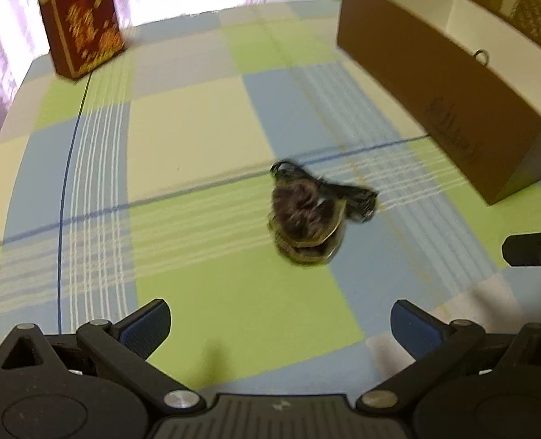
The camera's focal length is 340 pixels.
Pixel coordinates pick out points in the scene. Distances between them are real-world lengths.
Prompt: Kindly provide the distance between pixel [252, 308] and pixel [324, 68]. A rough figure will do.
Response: Roughly 0.32m.

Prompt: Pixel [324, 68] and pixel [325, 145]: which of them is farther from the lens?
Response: Pixel [324, 68] is the more distant one.

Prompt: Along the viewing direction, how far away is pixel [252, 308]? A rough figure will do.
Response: It's about 0.22m away.

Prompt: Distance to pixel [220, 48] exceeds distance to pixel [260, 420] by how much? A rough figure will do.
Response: 0.38m.

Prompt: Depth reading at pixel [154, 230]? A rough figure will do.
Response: Depth: 0.26m.

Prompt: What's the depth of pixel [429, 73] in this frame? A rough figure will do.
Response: It's 0.29m away.

